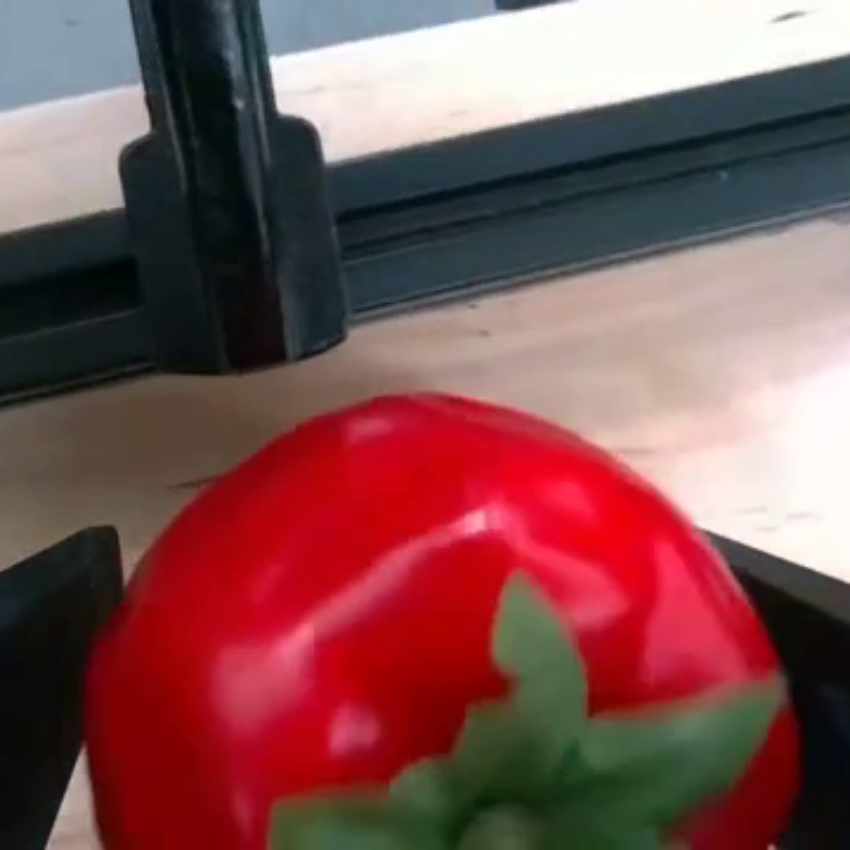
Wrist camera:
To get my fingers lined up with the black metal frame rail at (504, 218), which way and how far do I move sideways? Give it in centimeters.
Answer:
For the black metal frame rail at (504, 218): 1.4 centimeters to the right.
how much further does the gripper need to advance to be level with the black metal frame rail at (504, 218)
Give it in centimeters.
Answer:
Around 1.5 centimeters forward.
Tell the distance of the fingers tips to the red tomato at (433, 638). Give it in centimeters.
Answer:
The fingertips are 4.2 centimeters from the red tomato at (433, 638).
